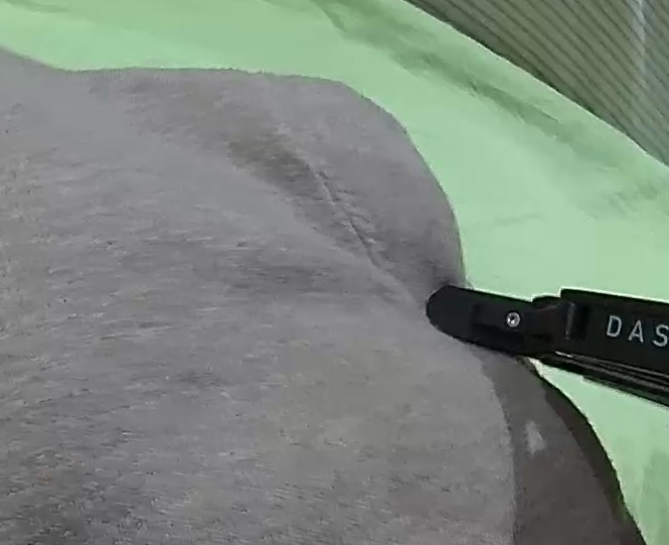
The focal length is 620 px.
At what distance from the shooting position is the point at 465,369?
0.611ft

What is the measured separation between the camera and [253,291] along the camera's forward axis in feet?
0.531

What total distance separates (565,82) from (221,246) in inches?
13.12

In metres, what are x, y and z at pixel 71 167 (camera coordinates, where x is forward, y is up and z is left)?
(0.154, 0.030, 0.067)

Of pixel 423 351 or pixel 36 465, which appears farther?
pixel 423 351

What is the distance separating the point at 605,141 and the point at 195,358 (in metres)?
0.362

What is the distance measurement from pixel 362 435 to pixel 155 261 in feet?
0.219

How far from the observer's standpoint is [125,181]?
161 mm

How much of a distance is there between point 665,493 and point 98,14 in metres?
0.376

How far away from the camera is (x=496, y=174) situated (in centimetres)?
34.2

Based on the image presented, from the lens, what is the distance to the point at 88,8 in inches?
11.17

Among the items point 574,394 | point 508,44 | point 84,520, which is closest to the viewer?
point 84,520

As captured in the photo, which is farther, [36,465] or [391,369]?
[391,369]

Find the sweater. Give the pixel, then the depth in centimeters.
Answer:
(158, 389), 13.1 centimeters

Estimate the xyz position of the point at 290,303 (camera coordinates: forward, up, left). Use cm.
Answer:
(16.7, -0.8, 1.2)

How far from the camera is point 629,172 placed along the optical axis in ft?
1.332

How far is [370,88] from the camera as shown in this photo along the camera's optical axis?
1.090ft

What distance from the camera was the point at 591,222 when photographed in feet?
1.192
